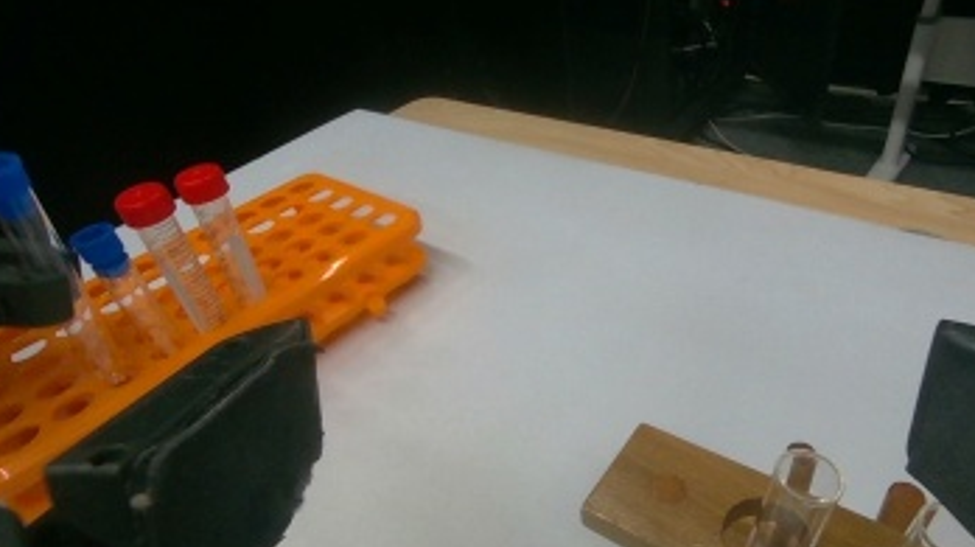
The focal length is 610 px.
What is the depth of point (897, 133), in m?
1.544
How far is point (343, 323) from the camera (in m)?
0.354
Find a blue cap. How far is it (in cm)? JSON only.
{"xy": [96, 242], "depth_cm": 24.7}
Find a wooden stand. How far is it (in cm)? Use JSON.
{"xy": [668, 506], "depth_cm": 16.2}
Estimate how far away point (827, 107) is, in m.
1.965
